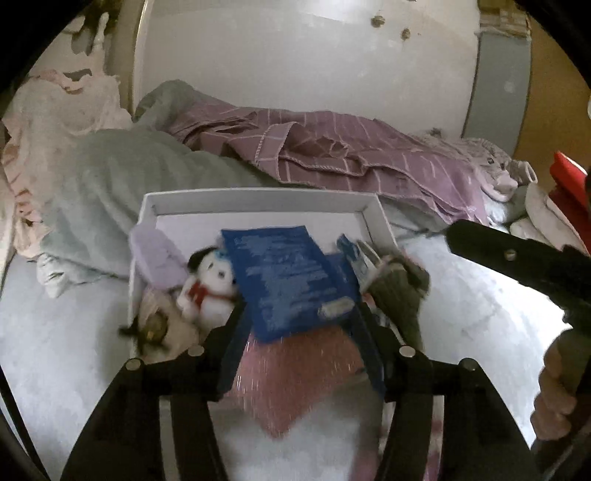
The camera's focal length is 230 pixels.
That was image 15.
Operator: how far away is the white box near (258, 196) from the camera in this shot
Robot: 0.227 m.
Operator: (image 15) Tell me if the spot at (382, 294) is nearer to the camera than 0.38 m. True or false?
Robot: True.
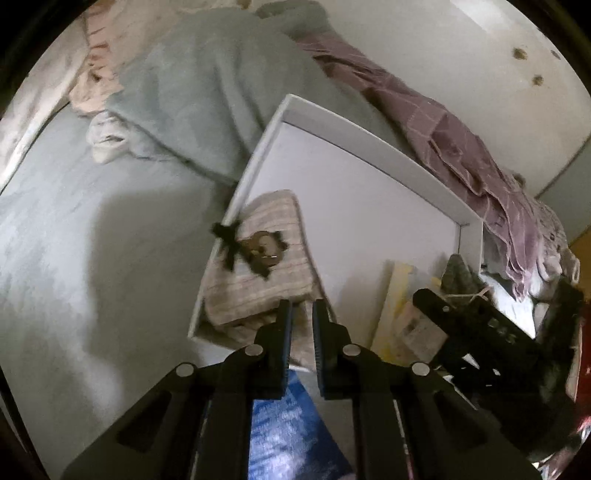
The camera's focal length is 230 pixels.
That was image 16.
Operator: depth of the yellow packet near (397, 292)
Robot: 0.186 m.
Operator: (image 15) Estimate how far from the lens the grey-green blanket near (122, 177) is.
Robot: 0.185 m.
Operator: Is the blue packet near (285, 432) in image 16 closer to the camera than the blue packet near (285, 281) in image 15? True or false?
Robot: True.
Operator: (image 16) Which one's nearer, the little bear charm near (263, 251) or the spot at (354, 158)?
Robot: The little bear charm near (263, 251).
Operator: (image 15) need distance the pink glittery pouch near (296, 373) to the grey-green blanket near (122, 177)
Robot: 0.259 m.
